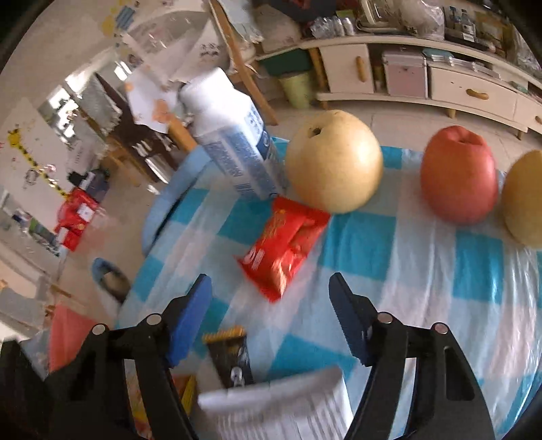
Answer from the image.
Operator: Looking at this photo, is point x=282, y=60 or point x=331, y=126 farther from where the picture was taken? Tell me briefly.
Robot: Comparing point x=331, y=126 and point x=282, y=60, the more distant object is point x=282, y=60.
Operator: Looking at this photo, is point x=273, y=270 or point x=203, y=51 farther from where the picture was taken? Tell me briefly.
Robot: Comparing point x=203, y=51 and point x=273, y=270, the more distant object is point x=203, y=51.
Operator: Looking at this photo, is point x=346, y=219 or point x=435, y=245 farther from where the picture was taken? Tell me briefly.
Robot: Comparing point x=435, y=245 and point x=346, y=219, the more distant object is point x=346, y=219.
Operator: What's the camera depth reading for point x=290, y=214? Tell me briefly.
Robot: The estimated depth of point x=290, y=214 from the camera is 6.7 inches.
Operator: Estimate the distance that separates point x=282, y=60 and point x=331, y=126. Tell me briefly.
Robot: The actual distance between point x=282, y=60 and point x=331, y=126 is close to 47.0 inches.
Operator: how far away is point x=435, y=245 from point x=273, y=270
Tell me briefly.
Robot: The segment joining point x=273, y=270 and point x=435, y=245 has a length of 5.2 inches.
